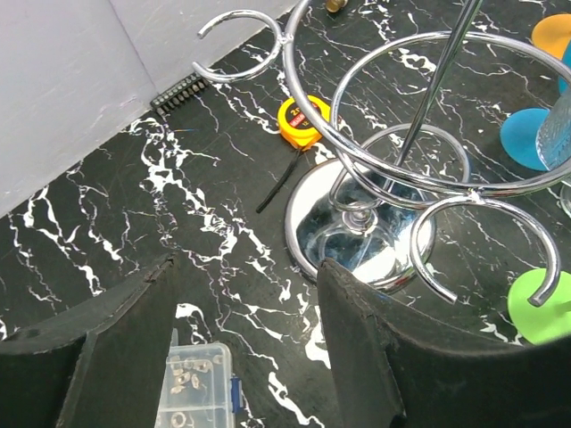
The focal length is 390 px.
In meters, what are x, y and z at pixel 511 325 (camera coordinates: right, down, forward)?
(0.199, 0.099, 0.355)

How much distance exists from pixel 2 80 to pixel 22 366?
0.39 metres

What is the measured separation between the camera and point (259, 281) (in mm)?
383

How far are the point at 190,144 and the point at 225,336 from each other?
22.3 centimetres

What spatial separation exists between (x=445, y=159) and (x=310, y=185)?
0.15 m

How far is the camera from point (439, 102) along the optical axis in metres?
0.45

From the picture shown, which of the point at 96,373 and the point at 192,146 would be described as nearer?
the point at 96,373

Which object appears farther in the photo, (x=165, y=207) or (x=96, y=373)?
(x=165, y=207)

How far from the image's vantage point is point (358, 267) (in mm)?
368

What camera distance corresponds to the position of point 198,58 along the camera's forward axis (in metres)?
0.47

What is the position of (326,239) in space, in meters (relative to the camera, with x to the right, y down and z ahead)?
(0.039, 0.025, 0.377)

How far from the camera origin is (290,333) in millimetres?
362

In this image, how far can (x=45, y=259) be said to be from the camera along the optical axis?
40.5 centimetres

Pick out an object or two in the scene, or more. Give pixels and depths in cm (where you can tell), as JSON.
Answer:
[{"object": "organizer box", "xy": [194, 392], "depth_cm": 30.8}, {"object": "orange tape measure", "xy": [302, 120]}]

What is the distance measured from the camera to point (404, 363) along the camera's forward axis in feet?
0.22

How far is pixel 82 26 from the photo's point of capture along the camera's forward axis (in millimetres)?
349

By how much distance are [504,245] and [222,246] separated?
274mm

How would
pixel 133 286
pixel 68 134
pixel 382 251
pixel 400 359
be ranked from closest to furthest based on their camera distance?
pixel 400 359, pixel 133 286, pixel 382 251, pixel 68 134
